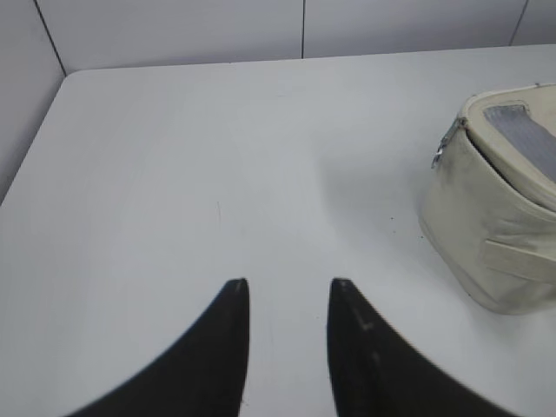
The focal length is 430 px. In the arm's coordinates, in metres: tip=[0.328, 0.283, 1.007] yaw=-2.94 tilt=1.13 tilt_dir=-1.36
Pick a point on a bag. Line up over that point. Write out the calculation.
Bag: at (486, 226)
Spot straight below the gripper: below the image
Error right in the image ≈ 0.165 m
Error up in the image ≈ 0.169 m
Image right, in the arm's axes = (cos(yaw), sin(yaw)) = (cos(-2.94), sin(-2.94)) = (-0.980, -0.200)
Image up, in the arm's axes = (-sin(yaw), cos(yaw)) = (0.200, -0.980)
Move = error right · image right + error up · image up = 0.165 · (-0.980, -0.200) + 0.169 · (0.200, -0.980) = (-0.128, -0.199) m
New position = tip + move = (0.328, 0.283) + (-0.128, -0.199) = (0.200, 0.084) m
Length of the move = √((-0.128)² + (-0.199)²) = 0.237 m
Lined up before the move (within 0.02 m)? 0.237 ≥ 0.02, so no
